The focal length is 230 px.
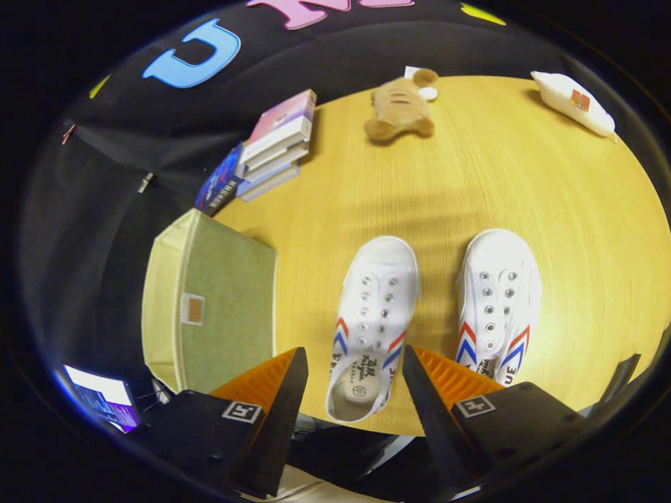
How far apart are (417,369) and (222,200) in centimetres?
60.8

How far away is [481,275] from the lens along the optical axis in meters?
0.186

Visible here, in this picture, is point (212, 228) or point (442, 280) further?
point (212, 228)

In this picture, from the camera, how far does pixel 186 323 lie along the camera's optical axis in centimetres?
22.1

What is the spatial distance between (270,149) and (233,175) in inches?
5.88

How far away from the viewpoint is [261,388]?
8.8 cm

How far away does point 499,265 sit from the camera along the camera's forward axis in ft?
0.584

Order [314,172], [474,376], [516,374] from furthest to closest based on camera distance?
[314,172] > [516,374] > [474,376]

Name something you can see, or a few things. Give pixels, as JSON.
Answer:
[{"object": "wooden table", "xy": [565, 230]}]

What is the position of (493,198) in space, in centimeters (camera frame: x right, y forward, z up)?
(20.0, 23.7, 8.1)

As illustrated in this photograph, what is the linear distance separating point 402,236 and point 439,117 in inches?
11.48

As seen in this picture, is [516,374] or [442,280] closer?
[516,374]

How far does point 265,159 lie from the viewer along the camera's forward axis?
16.54 inches

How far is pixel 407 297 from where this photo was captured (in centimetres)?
22.7

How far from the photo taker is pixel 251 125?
75.0 cm

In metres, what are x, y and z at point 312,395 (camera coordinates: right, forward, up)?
(-0.039, 0.278, -0.244)

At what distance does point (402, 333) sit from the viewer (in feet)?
0.705

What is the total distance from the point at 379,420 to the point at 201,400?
26.6cm
